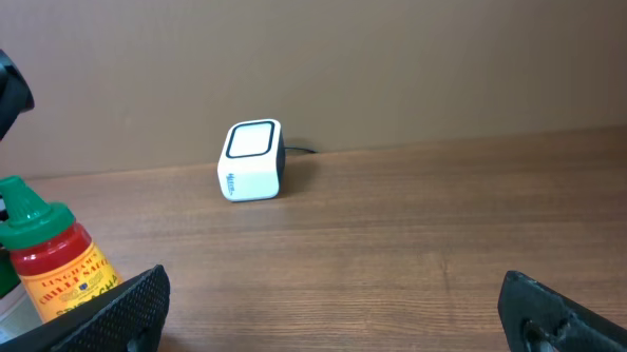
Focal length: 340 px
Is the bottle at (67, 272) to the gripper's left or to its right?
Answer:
left
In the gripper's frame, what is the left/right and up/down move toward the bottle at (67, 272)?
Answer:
18.5 centimetres left / 9.6 centimetres down
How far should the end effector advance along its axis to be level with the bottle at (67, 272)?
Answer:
roughly 10.8 centimetres
